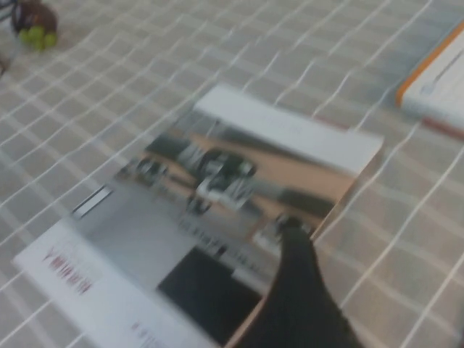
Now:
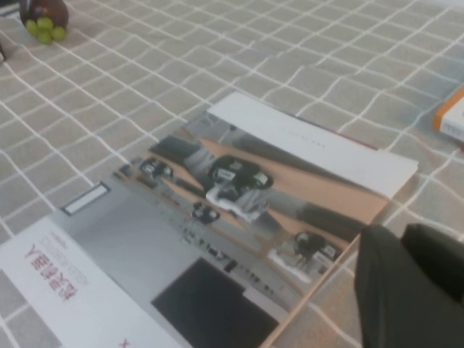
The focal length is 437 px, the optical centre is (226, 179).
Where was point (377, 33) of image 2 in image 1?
[347, 10]
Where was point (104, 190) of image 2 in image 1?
[107, 191]
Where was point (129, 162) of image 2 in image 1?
[127, 164]
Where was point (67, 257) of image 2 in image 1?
[82, 255]
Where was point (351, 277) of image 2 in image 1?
[325, 249]
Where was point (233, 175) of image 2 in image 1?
[221, 166]
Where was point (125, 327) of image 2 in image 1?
[137, 311]
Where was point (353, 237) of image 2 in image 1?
[326, 213]
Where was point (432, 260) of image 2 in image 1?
on the gripper
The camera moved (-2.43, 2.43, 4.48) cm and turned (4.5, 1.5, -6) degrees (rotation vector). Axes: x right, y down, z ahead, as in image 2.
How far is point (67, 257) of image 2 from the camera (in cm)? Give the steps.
Same point in image 1: (82, 255)
Lens distortion: small
With the camera's turn undone = (82, 255) rotated by (-4.5, -1.5, 6) degrees = (58, 275)
Parallax in y = 275 - 257 = 18 px
Pixels from centre = 275 - 179 = 96 px
Depth = (focal length · move down - pixels from centre · move ahead) / parallax = (437 · 2.43 - 96 · 4.48) / 18 = (1061.91 - 430.08) / 18 = 631.83 / 18 = 35.1 cm
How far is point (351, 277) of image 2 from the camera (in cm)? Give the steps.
Same point in image 1: (325, 249)
Lens distortion: small
With the camera's turn undone = (325, 249) rotated by (-4.5, -1.5, 6) degrees = (305, 294)
Parallax in x = 305 - 351 = -46 px
Pixels from centre = 305 - 226 = 79 px
Depth = (focal length · move right - pixels from centre · move ahead) / parallax = (437 · (-2.43) - 79 · 4.48) / (-46) = (-1061.91 - 353.92) / (-46) = -1415.83 / (-46) = 30.8 cm
